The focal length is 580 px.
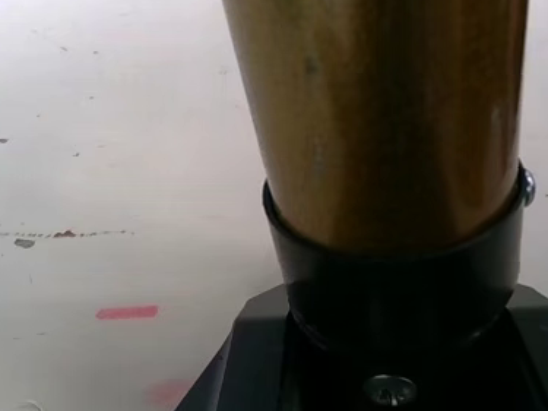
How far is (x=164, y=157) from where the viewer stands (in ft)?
0.46

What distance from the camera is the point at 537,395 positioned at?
0.06m

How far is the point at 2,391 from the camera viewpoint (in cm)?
9.9

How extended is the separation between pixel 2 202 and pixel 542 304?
0.12 m

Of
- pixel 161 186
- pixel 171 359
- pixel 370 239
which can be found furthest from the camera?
pixel 161 186

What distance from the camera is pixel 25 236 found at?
12.6 centimetres

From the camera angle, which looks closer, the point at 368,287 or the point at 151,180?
the point at 368,287

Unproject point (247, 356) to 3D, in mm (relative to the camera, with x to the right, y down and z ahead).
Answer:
(-3, 18, 67)

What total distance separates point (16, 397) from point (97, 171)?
0.06 meters

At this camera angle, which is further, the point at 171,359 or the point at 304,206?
the point at 171,359

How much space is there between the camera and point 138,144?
0.14 m

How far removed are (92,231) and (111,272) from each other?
0.01 m

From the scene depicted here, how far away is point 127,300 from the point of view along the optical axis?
0.363 ft

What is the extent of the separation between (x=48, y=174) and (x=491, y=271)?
0.11 m

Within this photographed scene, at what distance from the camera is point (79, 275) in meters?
0.12

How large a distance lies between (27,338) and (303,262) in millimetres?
68

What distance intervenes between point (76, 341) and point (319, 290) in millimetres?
60

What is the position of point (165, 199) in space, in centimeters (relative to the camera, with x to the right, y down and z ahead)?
(-2.4, -0.1, 13.0)

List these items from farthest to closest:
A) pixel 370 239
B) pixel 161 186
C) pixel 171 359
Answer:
1. pixel 161 186
2. pixel 171 359
3. pixel 370 239

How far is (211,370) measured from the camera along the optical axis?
0.226 ft

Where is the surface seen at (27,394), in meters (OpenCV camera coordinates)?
(-0.041, 0.032, 0.099)

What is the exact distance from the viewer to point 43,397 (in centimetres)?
9.8

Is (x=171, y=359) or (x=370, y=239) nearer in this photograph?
(x=370, y=239)
